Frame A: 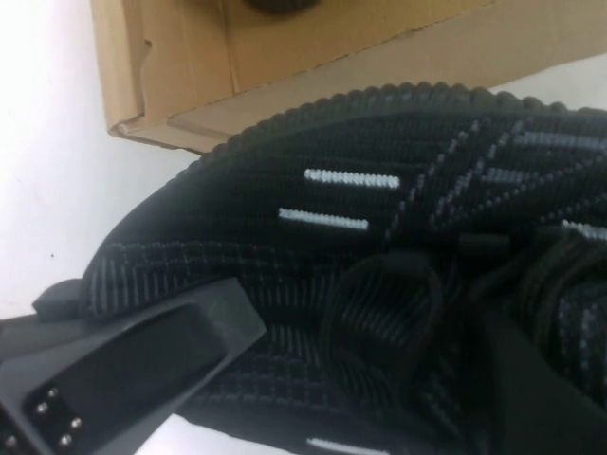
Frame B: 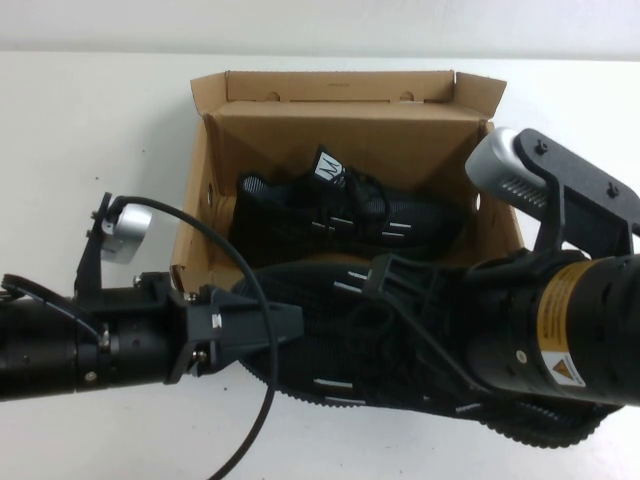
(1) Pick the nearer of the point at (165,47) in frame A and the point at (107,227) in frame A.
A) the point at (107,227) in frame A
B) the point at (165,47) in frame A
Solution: B) the point at (165,47) in frame A
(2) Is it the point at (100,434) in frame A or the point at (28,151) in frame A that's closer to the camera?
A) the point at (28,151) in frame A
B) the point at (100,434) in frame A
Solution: B) the point at (100,434) in frame A
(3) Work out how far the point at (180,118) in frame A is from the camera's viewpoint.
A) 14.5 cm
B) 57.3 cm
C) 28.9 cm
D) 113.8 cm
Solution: C) 28.9 cm
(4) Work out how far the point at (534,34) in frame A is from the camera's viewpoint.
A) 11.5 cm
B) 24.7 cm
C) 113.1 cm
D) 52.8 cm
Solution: B) 24.7 cm
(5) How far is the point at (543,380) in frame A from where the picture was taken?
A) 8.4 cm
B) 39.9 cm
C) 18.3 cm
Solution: A) 8.4 cm
